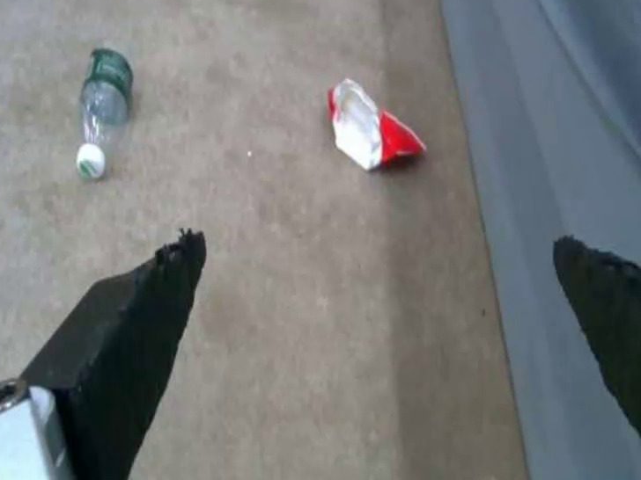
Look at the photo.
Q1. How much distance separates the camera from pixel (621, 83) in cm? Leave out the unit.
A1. 29.7

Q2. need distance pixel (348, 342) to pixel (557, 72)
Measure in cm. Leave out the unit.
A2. 29.7

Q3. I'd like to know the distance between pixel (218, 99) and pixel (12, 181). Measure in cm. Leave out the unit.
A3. 29.2

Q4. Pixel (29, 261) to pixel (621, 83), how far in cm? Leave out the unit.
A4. 62.7

